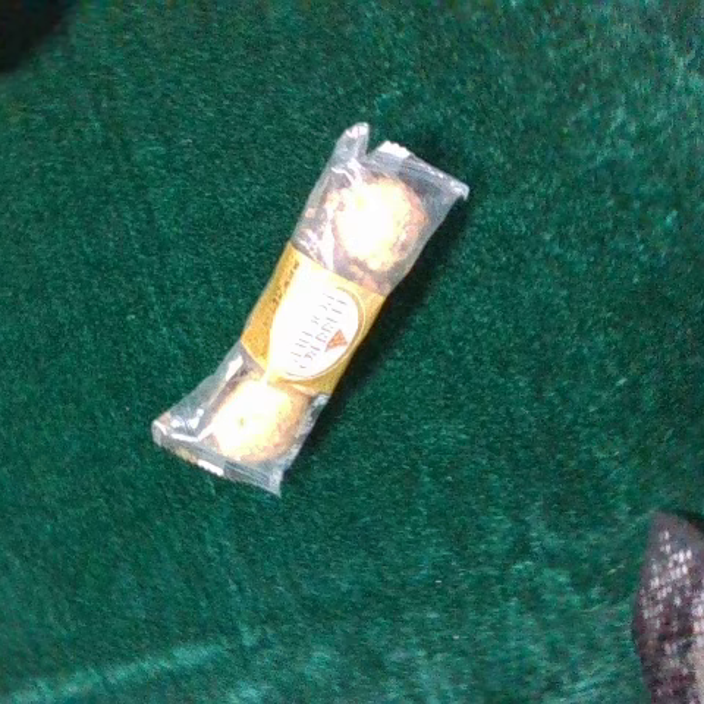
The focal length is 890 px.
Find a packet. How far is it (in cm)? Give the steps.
Location: (376, 206)
Edges: (208, 470), (409, 153)
Size in the image = sqrt((409 - 208)**2 + (470 - 153)**2) = 375 px
Physical size ~ 13.1 cm
Depth = focal length * physical size / size in the image = 890 * 13.1 / 375 = 31.1 cm
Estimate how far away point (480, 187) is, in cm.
31.8
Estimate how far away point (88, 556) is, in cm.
36.7
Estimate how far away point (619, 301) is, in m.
0.32
